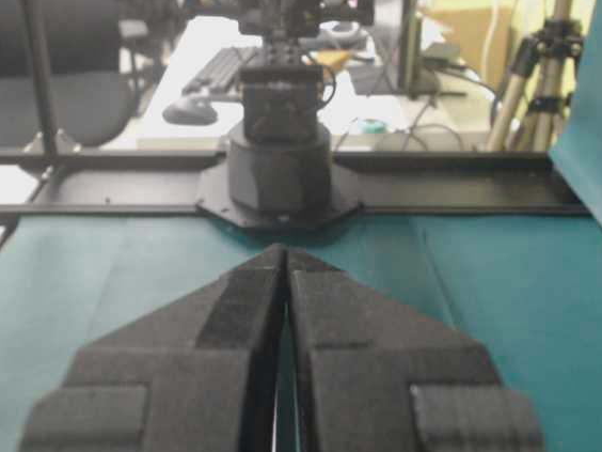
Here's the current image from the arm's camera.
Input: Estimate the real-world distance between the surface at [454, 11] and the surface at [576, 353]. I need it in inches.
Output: 77.2 inches.
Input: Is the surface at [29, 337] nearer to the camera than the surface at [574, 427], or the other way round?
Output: The surface at [574, 427].
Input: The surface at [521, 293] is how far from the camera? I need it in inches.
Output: 25.5 inches.
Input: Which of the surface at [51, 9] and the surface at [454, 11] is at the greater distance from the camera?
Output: The surface at [454, 11].
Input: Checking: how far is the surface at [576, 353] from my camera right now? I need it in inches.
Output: 22.6 inches.
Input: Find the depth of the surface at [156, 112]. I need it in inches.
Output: 43.0 inches.
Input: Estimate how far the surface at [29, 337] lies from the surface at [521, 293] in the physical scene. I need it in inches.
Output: 17.3 inches.
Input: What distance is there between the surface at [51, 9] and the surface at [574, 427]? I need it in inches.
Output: 65.1 inches.
